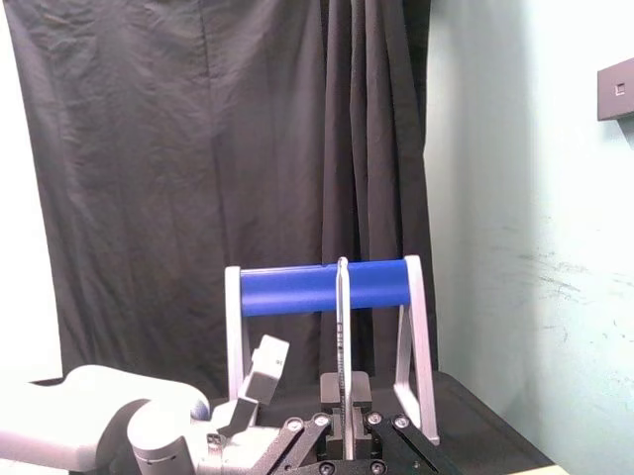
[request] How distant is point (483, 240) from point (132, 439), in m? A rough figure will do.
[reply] 1.00 m
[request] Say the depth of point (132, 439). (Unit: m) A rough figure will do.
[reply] 0.37 m
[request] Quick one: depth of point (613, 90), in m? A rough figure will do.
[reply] 0.65 m
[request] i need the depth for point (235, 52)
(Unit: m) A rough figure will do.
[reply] 1.22 m
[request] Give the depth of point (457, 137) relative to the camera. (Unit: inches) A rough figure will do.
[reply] 47 in
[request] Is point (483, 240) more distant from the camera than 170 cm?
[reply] No
